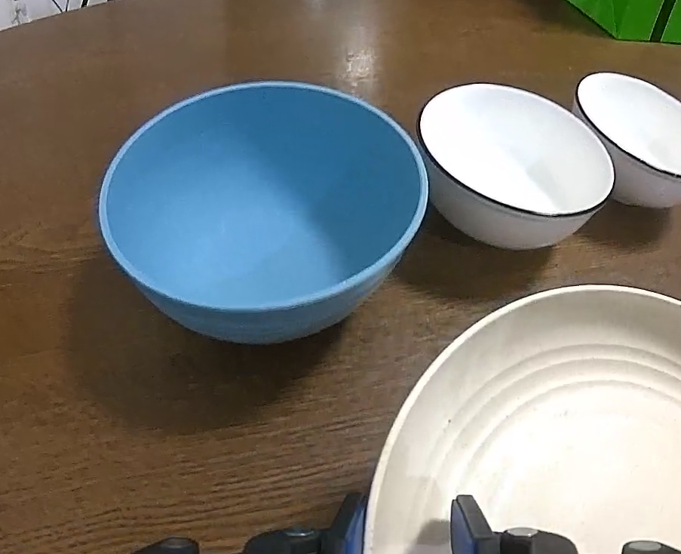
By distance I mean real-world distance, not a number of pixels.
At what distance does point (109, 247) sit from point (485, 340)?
0.502 feet

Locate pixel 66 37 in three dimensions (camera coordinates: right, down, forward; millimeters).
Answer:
(-274, -245, 478)

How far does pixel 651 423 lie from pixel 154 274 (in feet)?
0.757

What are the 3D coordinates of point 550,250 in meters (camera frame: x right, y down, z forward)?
(0.128, -0.019, 0.333)

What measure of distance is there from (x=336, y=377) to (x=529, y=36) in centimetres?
42.7

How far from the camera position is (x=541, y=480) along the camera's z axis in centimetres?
17.2

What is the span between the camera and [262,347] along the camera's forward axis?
0.281 meters

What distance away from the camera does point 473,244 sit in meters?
0.330

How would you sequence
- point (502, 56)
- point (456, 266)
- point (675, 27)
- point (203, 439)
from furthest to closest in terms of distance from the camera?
point (675, 27) > point (502, 56) > point (456, 266) > point (203, 439)

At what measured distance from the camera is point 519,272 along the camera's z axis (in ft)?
1.050

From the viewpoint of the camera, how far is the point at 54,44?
46.9cm

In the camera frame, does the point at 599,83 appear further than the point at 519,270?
Yes

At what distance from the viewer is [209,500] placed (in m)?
0.231

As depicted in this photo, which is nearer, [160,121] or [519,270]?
[160,121]

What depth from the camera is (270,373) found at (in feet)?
0.889

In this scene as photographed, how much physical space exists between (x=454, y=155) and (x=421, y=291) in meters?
0.090

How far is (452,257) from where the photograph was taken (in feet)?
1.059

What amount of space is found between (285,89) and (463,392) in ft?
0.656

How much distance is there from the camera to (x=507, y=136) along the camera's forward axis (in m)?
0.346

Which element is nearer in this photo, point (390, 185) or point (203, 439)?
point (203, 439)

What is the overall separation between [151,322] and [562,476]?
213 mm

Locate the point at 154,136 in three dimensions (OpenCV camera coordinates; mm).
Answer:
(-96, -74, 274)

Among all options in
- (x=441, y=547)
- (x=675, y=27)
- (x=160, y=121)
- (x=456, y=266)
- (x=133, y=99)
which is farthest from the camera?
(x=675, y=27)
